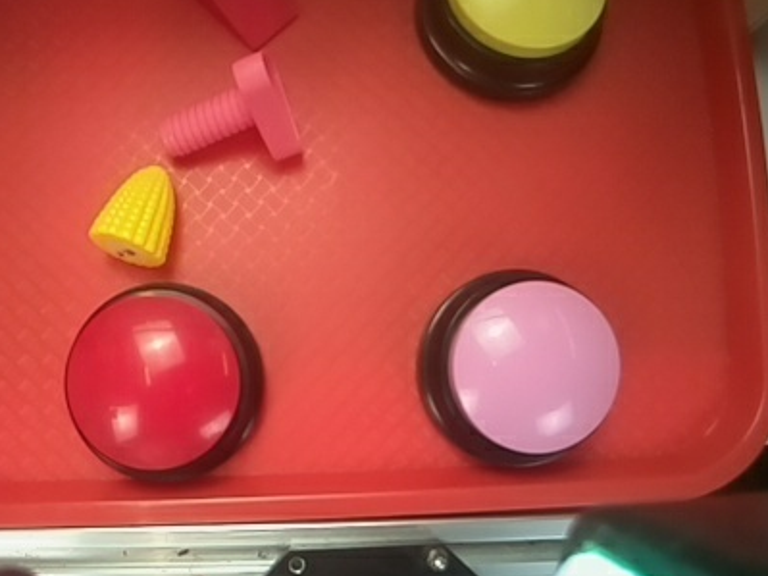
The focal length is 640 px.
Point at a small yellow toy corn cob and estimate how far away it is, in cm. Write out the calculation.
Position in the image: (135, 218)
Endpoints: (124, 261), (145, 167)
Size in the image = √((145 − 124)² + (261 − 167)²) = 96 px
Physical size ≈ 4.2 cm
Depth = focal length × physical size / size in the image = 640 × 4.2 / 96 = 28.0 cm
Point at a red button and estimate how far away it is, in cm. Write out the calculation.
Position in the image: (160, 378)
Endpoints: (94, 313), (233, 452)
Size in the image = √((233 − 94)² + (452 − 313)²) = 197 px
Physical size ≈ 8.2 cm
Depth = focal length × physical size / size in the image = 640 × 8.2 / 197 = 26.6 cm
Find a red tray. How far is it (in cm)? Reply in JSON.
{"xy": [326, 143], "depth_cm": 29.4}
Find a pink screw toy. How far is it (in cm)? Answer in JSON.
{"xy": [239, 112], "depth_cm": 27.1}
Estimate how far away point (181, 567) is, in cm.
28.3
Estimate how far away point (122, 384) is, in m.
0.25
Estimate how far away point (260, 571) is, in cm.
28.4
